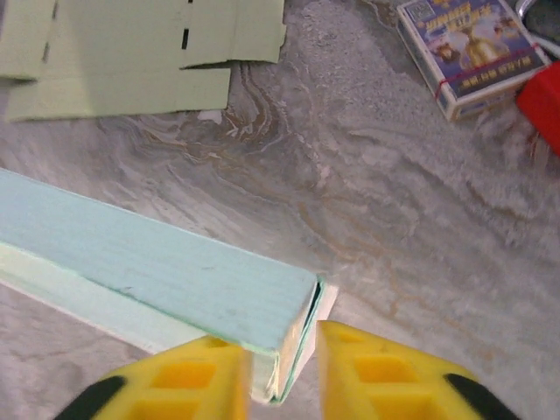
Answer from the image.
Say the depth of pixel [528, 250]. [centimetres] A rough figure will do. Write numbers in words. Nineteen centimetres.
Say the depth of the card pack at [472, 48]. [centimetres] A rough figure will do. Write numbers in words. Twenty-one centimetres.
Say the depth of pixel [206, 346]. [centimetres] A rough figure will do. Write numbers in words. Eight centimetres.
